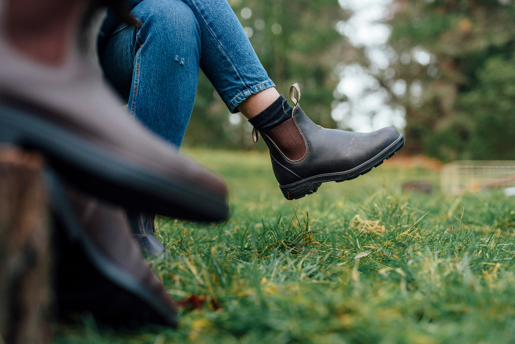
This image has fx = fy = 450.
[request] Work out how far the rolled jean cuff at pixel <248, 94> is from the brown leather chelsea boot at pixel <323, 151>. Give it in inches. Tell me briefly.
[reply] About 7.9 inches.
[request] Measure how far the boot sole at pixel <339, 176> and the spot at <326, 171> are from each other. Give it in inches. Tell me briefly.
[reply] Somewhere around 1.2 inches.
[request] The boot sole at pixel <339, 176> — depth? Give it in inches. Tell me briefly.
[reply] Maybe 36.9 inches.
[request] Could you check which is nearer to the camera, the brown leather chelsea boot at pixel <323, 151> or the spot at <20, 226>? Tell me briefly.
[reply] The nearer one is the spot at <20, 226>.
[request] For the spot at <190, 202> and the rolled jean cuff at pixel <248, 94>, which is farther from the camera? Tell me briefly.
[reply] The rolled jean cuff at pixel <248, 94> is further.
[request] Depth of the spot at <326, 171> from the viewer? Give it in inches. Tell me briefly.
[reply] That's 37.6 inches.
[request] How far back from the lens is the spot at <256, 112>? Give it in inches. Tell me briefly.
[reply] Somewhere near 36.8 inches.
